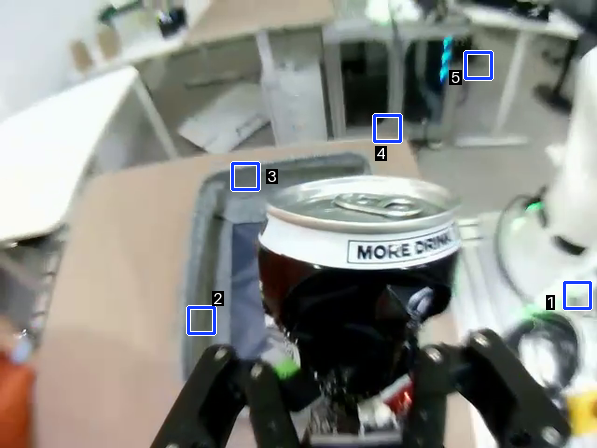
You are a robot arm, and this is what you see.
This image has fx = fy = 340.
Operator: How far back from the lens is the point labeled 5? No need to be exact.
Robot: 83 inches
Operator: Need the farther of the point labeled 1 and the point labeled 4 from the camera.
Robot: the point labeled 4
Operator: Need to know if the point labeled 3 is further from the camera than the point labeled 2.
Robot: yes
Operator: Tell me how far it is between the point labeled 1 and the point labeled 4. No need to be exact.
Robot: 51 inches
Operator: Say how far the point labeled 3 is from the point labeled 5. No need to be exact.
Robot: 99 inches
